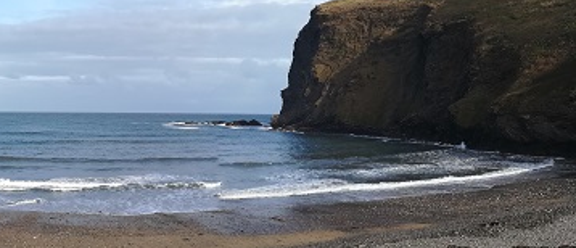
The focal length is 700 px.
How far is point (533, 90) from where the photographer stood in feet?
177

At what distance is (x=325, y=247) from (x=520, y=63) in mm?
44049

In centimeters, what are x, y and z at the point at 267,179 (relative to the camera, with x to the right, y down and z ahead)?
(-114, 299, 3801)

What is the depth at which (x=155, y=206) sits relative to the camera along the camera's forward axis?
1102 inches

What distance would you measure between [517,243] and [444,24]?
5948 centimetres

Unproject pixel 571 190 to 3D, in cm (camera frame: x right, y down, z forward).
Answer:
(1155, 271, 3024)

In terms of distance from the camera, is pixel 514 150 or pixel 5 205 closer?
pixel 5 205

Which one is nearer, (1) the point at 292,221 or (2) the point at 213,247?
(2) the point at 213,247

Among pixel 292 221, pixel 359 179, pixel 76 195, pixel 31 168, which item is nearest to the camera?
pixel 292 221

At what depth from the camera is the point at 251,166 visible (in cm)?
4607

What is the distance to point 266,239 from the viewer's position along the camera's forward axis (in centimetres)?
2106

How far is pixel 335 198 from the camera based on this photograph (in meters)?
29.9

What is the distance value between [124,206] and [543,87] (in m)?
36.3

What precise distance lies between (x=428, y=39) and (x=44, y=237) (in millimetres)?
62627

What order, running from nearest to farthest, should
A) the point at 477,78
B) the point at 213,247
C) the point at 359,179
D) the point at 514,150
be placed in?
the point at 213,247 < the point at 359,179 < the point at 514,150 < the point at 477,78

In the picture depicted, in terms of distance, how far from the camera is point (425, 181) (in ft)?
118

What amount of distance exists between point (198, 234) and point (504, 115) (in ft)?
122

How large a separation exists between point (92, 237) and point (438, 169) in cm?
2505

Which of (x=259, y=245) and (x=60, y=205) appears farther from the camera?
(x=60, y=205)

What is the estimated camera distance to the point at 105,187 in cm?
3369

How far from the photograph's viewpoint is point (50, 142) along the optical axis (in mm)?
72711

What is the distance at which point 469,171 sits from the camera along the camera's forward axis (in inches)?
1571

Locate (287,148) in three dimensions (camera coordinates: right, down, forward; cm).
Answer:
(-16, 221, 6265)
